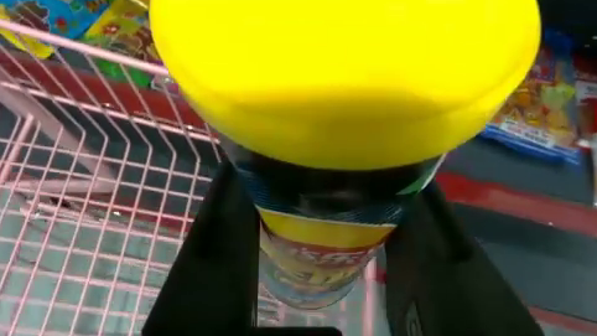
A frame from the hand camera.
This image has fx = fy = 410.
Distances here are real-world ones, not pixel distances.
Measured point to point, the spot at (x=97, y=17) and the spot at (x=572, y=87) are 695 mm apart.
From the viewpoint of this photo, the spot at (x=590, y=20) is 625 mm away.
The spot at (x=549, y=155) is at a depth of 550 mm.
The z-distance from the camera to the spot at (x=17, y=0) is 537 mm.
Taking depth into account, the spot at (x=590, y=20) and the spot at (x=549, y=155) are 252 mm apart.
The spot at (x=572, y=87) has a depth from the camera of 597 mm.
